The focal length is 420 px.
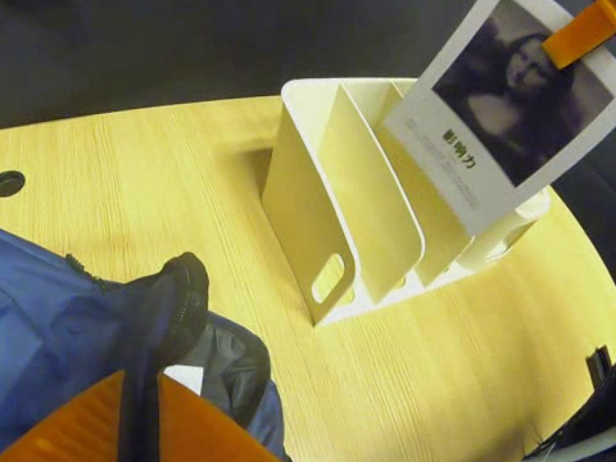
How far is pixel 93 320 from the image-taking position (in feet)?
0.982

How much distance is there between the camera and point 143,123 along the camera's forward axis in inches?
24.16

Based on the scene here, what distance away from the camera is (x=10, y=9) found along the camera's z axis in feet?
1.084

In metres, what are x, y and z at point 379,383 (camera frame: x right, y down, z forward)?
(0.102, 0.201, 0.468)

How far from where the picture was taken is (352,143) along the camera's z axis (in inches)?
19.77

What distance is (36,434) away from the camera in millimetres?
79

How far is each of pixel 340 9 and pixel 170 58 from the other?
28.8 centimetres

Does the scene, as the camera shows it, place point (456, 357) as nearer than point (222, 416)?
No

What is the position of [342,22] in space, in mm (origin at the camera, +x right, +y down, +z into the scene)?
(88, -370, 596)

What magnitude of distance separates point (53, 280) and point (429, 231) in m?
0.436

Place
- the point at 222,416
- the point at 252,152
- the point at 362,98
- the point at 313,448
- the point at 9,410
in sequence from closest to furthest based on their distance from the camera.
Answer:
the point at 222,416 → the point at 9,410 → the point at 313,448 → the point at 362,98 → the point at 252,152

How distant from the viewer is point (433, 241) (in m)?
0.515

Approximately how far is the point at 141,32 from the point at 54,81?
15.8 cm

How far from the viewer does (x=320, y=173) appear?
0.422 metres

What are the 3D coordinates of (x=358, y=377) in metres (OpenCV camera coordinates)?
(0.074, 0.192, 0.464)

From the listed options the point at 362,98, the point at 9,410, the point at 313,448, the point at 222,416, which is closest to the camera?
the point at 222,416

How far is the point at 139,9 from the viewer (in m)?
0.425

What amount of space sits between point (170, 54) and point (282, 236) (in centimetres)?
33.8

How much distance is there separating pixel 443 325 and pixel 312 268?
0.221 metres

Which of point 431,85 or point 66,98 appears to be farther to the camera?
point 66,98

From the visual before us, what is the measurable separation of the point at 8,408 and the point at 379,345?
41.0 cm

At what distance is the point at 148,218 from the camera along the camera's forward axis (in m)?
0.511

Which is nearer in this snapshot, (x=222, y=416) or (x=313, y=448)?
(x=222, y=416)
